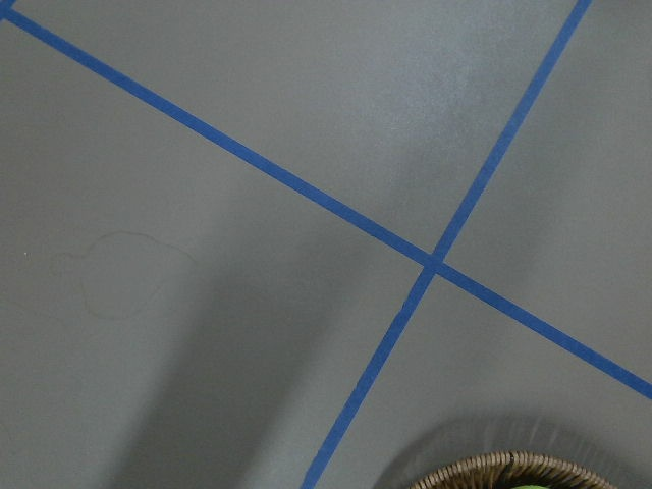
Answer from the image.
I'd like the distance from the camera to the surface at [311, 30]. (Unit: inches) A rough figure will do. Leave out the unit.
15

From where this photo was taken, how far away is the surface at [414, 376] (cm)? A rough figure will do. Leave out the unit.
35

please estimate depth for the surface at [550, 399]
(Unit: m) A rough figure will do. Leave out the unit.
0.35

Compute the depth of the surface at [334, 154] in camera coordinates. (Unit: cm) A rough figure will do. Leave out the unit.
37

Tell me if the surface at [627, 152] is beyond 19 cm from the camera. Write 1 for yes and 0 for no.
1

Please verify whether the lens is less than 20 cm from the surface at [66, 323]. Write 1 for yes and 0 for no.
0

